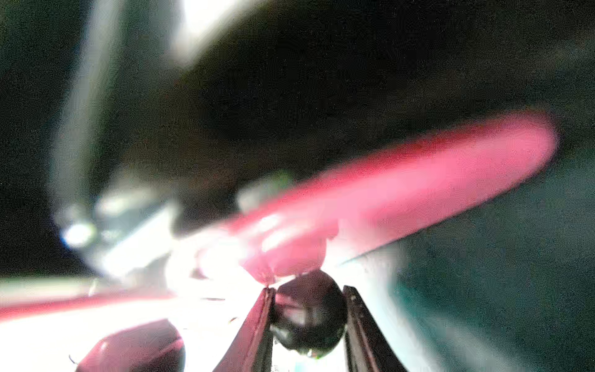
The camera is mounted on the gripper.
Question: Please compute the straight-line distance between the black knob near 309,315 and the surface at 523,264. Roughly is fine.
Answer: Estimated: 6 centimeters.

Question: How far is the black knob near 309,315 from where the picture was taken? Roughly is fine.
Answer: Estimated at 8 centimeters.

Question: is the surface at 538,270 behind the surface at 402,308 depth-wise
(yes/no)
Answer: No

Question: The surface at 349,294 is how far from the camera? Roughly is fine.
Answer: Around 8 centimeters.

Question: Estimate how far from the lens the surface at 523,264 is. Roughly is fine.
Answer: I'd say 5 centimeters.

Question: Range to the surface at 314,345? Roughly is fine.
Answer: About 7 centimeters.

